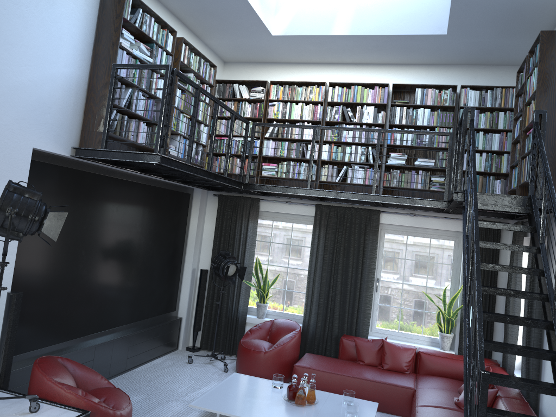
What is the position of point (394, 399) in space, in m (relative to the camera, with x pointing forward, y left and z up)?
(5.51, -1.33, -2.41)

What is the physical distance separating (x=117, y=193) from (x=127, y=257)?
2.73ft

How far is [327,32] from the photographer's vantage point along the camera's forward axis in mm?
6258

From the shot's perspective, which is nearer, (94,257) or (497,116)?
(94,257)

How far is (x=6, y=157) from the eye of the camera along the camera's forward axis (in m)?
3.90

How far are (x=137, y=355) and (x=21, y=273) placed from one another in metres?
2.34

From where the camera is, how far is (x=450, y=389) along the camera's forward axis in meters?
5.44

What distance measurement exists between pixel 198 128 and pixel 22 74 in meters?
2.76

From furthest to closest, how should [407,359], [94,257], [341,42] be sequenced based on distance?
1. [341,42]
2. [407,359]
3. [94,257]

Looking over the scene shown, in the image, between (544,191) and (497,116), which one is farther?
(497,116)

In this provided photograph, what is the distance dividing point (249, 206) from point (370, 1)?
332 centimetres

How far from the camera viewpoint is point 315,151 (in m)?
6.94

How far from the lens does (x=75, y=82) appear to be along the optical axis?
4.58m

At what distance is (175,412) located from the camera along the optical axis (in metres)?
4.89

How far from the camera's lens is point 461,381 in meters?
5.90

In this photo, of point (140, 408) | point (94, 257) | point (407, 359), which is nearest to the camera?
point (140, 408)

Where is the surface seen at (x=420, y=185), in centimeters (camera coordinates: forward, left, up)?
(647, -192, 5)

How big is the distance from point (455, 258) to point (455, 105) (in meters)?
2.09

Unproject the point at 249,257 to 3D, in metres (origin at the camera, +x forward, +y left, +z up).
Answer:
(7.20, 0.43, -1.02)

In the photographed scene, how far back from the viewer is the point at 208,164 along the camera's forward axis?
544 centimetres

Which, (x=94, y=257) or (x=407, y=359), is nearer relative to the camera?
(x=94, y=257)

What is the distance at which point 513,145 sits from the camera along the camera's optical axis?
569cm

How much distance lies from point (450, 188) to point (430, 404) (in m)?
2.91
